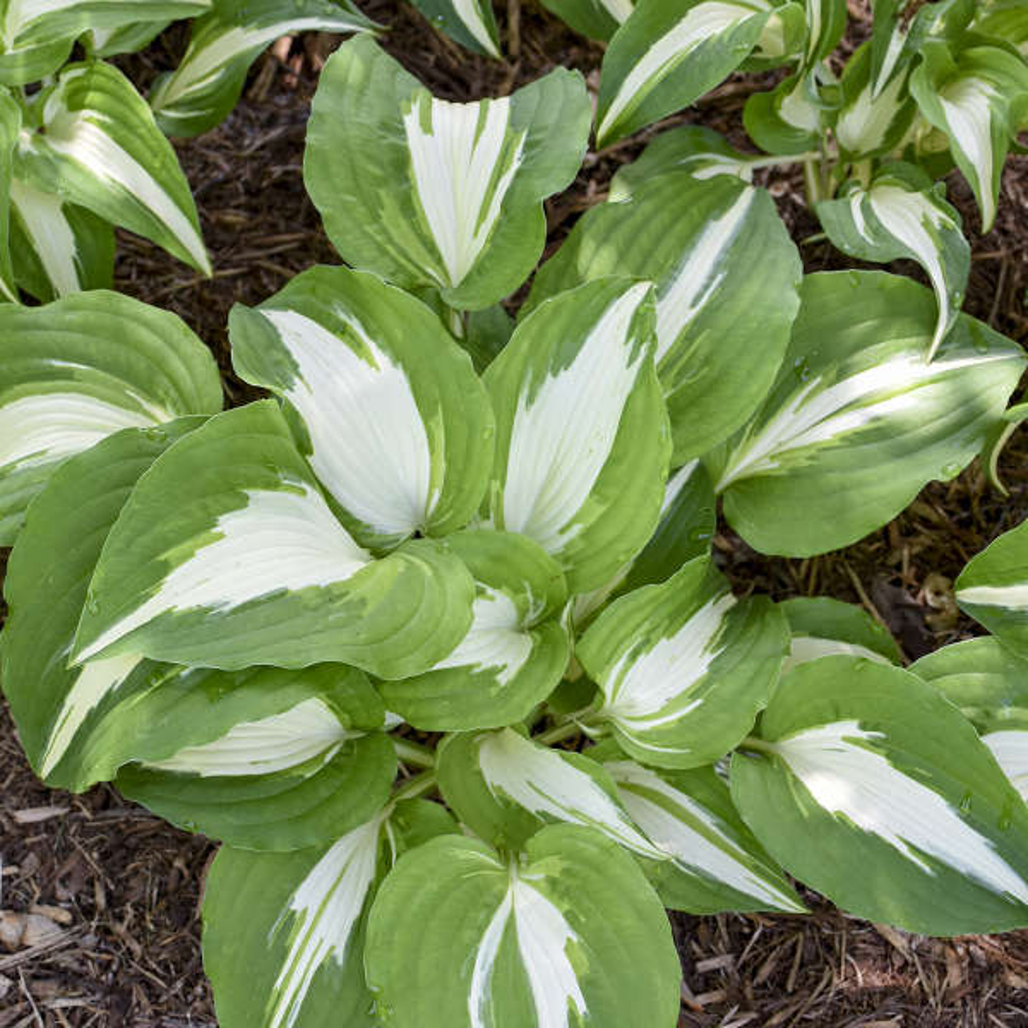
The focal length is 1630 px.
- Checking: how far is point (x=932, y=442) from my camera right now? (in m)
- Around 0.741 m.
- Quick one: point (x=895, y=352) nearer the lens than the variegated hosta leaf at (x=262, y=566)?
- nope
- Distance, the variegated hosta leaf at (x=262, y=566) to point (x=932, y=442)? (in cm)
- My estimate is 30.9 cm.
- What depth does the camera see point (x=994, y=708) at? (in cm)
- Approximately 73.7 cm.
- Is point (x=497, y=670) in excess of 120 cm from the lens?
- nope
